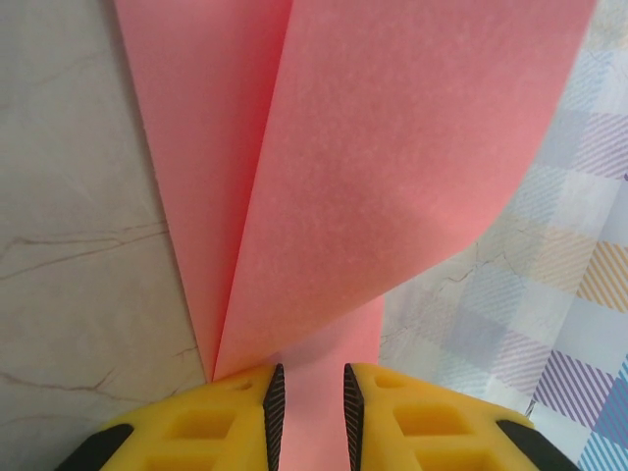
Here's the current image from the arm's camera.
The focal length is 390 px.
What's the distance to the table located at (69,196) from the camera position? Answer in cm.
5.0 cm
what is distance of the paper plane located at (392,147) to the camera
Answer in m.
0.068 m
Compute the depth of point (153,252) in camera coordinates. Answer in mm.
61 mm
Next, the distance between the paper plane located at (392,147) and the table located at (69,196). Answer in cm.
5.0 cm
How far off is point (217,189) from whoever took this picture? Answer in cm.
6.4 cm
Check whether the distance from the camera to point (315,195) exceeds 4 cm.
yes
